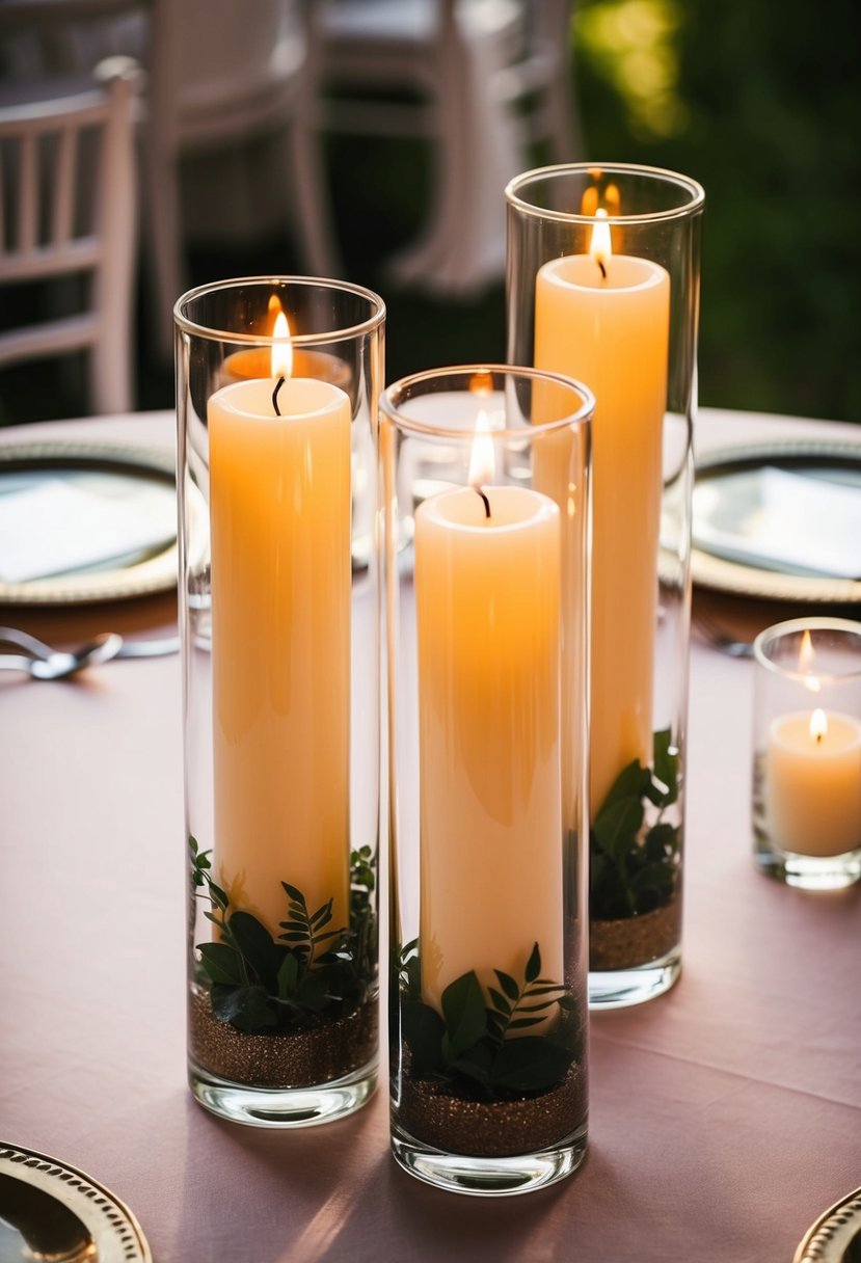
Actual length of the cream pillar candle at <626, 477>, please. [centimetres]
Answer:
30.7 cm
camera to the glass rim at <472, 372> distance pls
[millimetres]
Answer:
1294 mm
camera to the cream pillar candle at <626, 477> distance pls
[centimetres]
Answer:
144.3 cm
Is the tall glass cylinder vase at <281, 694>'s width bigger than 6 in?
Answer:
no
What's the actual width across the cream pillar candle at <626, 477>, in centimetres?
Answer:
5.6 cm
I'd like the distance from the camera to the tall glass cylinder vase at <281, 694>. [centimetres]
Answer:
134.0 cm
